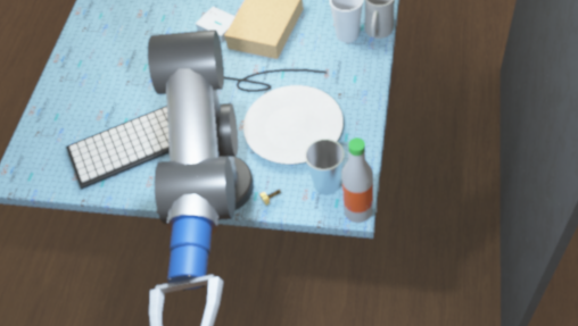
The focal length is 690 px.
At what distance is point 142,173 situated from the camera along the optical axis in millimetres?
1552

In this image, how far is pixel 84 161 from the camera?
5.135 feet

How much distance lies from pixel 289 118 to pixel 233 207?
477 mm

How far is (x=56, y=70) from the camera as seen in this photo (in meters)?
1.767

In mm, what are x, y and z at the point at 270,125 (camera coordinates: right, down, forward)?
(-43, -86, 1592)

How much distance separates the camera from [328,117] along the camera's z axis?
158.2cm

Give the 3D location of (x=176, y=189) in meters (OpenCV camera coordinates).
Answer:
(-0.178, 0.042, 1.096)

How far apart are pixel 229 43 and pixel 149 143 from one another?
1.117 ft

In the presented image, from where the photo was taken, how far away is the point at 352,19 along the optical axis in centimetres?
165.7

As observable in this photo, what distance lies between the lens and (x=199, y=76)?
118.2 centimetres

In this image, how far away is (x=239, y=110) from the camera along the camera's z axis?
1.632 meters

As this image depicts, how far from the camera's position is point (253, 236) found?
217.7 cm

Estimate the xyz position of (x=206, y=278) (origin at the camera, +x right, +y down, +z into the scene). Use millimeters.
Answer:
(-123, 173, 1027)

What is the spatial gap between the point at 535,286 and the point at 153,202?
0.850 m

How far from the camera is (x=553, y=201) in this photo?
4.547 feet
